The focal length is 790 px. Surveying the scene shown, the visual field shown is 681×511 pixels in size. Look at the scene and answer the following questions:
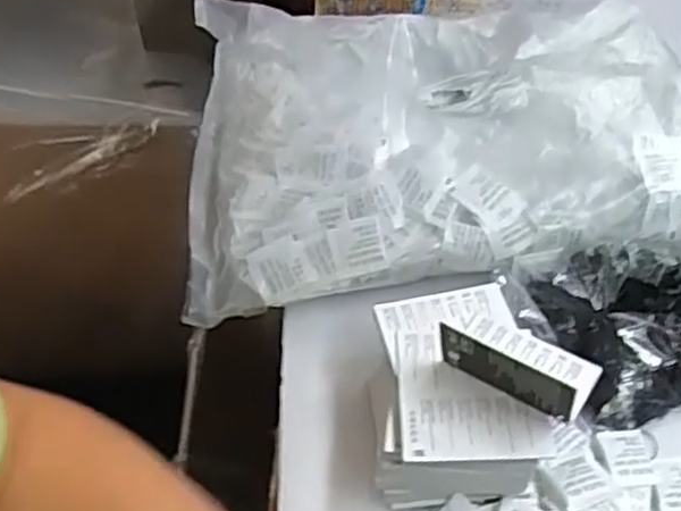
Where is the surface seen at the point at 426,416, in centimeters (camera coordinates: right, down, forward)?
(5.2, 9.7, 47.4)

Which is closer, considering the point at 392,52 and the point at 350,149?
the point at 350,149

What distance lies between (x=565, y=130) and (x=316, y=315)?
0.257 m

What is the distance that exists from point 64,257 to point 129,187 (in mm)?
189

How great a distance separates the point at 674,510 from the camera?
0.483 meters

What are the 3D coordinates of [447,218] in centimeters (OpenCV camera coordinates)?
(8.1, -2.8, 58.6)

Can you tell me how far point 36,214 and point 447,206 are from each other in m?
0.796

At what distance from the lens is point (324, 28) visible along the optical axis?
76.6 centimetres

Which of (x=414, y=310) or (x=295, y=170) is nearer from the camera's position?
(x=414, y=310)

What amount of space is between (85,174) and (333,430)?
23.34 inches

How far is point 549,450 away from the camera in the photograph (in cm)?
45.3

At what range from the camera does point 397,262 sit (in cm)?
57.9

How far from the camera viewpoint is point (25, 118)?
1.017 m

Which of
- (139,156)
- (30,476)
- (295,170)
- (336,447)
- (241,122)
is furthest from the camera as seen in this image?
(139,156)

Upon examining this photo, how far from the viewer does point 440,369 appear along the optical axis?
1.648 feet

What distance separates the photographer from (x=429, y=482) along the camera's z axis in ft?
1.554

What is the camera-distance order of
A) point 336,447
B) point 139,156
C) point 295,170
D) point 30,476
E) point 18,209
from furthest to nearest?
point 18,209, point 139,156, point 295,170, point 336,447, point 30,476

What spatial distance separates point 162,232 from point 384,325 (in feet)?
2.400

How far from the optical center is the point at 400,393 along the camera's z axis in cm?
48.8

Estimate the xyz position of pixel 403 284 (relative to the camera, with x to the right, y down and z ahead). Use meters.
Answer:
(0.049, 0.022, 0.604)

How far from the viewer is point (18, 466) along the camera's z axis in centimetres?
38.4

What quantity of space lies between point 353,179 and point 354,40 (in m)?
0.211

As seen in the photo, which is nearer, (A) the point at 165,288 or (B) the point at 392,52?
(B) the point at 392,52
